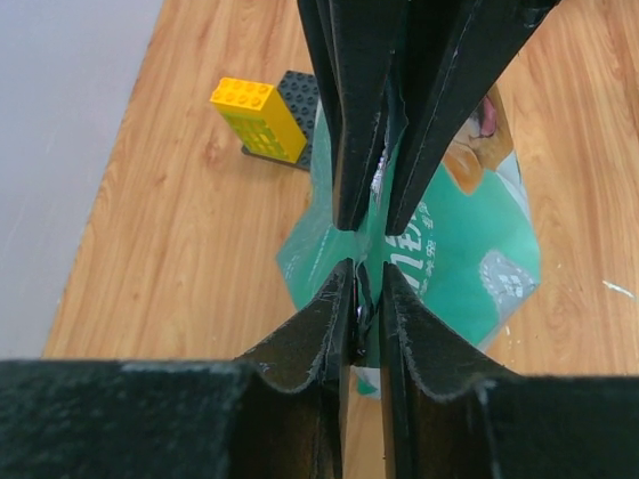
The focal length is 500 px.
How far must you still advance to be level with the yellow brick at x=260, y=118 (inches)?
Looks like 12.0 in.
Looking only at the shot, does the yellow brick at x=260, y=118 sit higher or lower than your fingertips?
The yellow brick at x=260, y=118 is higher in the shot.
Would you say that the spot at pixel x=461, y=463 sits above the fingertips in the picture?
No.
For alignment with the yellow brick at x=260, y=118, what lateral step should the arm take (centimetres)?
Roughly 11.0 cm left.
